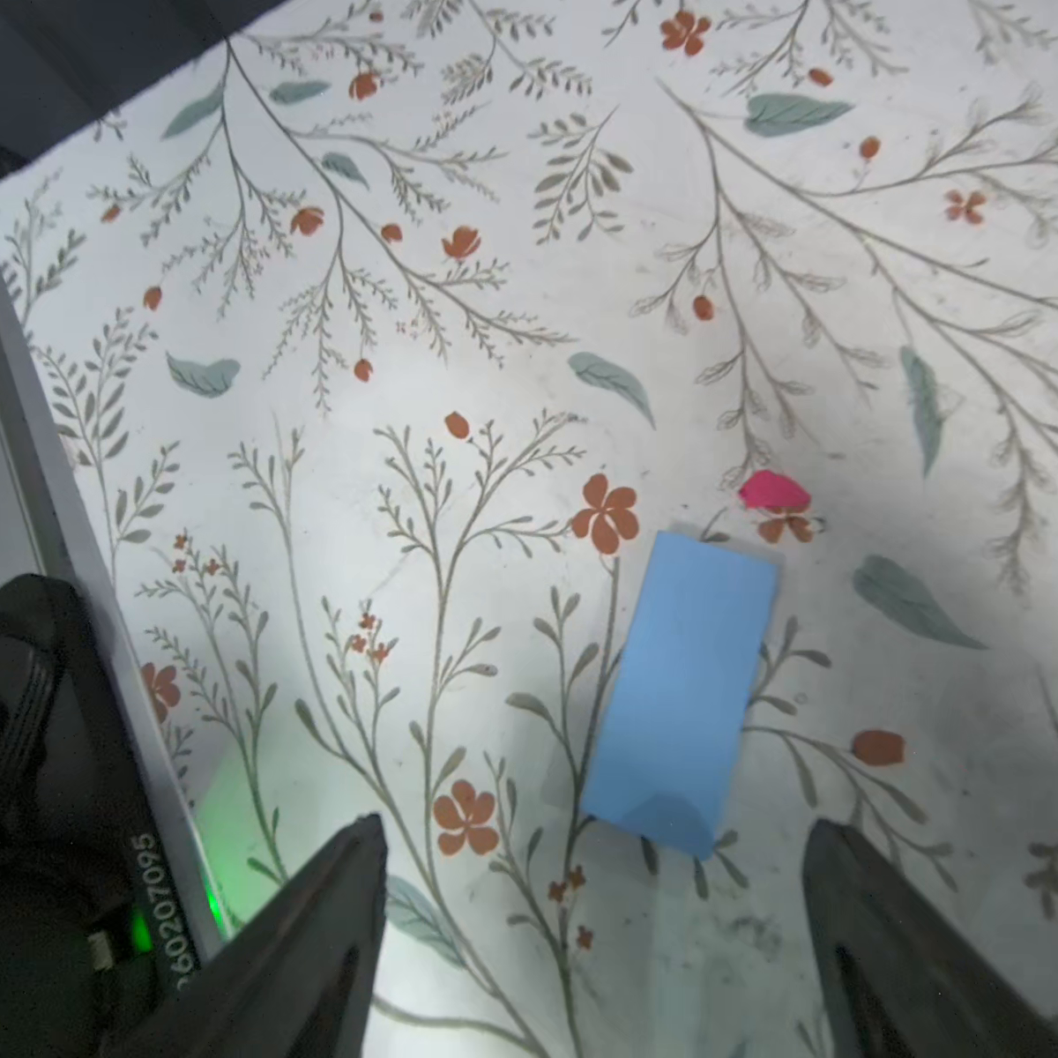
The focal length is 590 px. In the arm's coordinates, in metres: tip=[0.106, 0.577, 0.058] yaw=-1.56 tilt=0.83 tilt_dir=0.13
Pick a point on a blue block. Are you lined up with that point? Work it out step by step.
Blue block: pixel (666, 747)
Going straight down, the gripper lands at: (623, 835)
Gap right in the image ~ 0.009 m
Gap up in the image ~ 0.017 m
Image right, in the arm's axes = (cos(yaw), sin(yaw)) = (cos(-1.56), sin(-1.56)) = (0.011, -1.000)
Image up, in the arm's axes = (-sin(yaw), cos(yaw)) = (1.000, 0.011)
Move = gap right * image right + gap up * image up = 0.009 * (0.011, -1.000) + 0.017 * (1.000, 0.011) = (0.017, -0.009) m
Target = tip + move = (0.106, 0.577) + (0.017, -0.009) = (0.123, 0.568) m
Length of the move = sqrt(0.017**2 + (-0.009)**2) = 0.019 m
Lined up (within 0.02 m)? 0.019 < 0.02, so yes
